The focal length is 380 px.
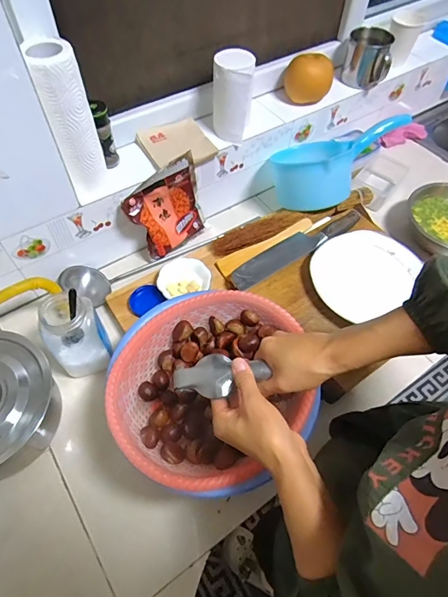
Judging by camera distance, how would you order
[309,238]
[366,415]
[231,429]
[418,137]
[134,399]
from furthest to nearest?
[418,137], [309,238], [134,399], [366,415], [231,429]

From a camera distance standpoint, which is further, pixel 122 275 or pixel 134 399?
pixel 122 275

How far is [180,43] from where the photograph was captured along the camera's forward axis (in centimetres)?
65.6

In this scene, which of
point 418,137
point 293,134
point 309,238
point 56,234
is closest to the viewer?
point 56,234

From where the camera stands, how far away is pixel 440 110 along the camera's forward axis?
1.087 metres

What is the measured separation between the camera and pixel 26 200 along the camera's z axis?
0.575 meters

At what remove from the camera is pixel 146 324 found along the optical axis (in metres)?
0.549

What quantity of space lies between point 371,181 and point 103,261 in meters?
0.673

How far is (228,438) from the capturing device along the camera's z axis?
1.294 feet

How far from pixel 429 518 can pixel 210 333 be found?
39.0 cm

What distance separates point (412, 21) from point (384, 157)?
28.3 centimetres

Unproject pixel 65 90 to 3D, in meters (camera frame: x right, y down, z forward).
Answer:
(-0.212, -0.279, 0.508)

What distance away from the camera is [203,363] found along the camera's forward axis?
44.7cm

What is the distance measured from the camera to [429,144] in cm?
100.6

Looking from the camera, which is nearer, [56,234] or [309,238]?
[56,234]

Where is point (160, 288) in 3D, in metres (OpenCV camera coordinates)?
(-0.115, -0.018, 0.687)

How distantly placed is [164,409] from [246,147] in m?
0.528

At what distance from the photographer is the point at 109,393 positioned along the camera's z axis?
1.594 ft

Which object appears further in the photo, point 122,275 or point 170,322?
point 122,275

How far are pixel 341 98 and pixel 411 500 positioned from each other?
87.8 centimetres

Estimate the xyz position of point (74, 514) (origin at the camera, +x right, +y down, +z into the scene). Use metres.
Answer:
(-0.212, 0.308, 0.541)

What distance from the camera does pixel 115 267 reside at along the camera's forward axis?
2.492ft

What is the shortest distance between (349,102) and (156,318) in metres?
0.681
